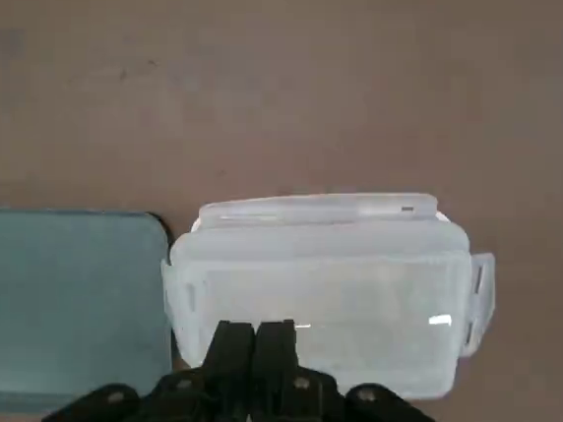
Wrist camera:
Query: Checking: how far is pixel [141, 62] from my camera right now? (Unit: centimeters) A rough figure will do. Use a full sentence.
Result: The depth of pixel [141, 62] is 40cm.
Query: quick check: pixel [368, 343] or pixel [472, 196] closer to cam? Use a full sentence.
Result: Comparing pixel [368, 343] and pixel [472, 196], the smaller distance from the camera belongs to pixel [368, 343].
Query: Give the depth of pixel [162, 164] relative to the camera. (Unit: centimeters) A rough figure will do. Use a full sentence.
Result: Measured from the camera, pixel [162, 164] is 42cm away.
